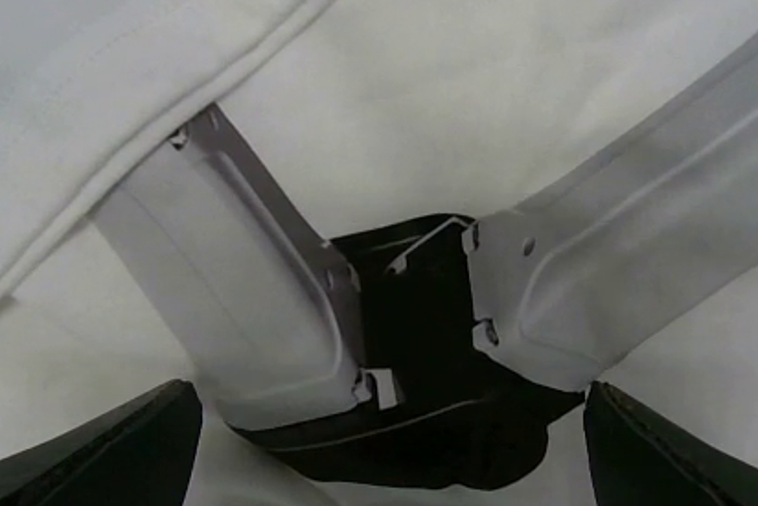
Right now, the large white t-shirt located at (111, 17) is 4 inches from the gripper tips.
